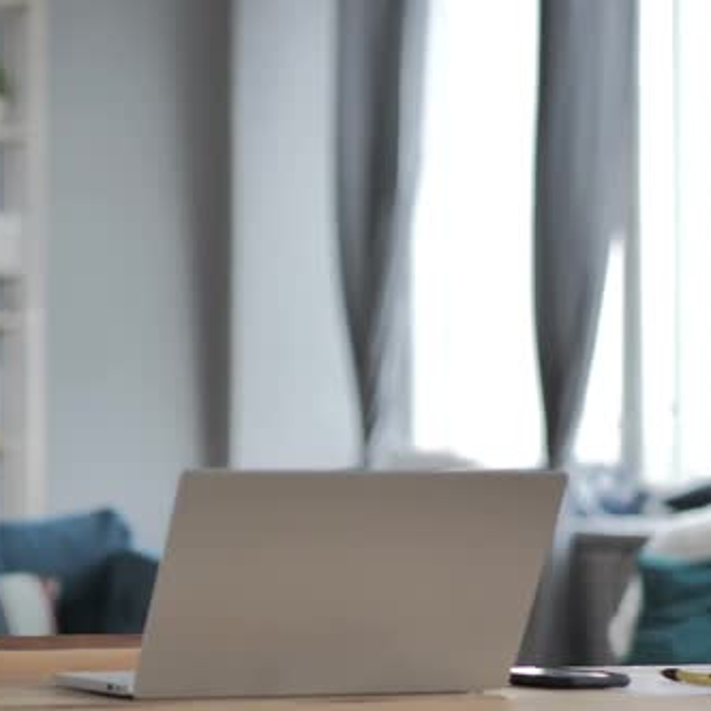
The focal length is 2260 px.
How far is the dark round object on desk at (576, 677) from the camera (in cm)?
248.2
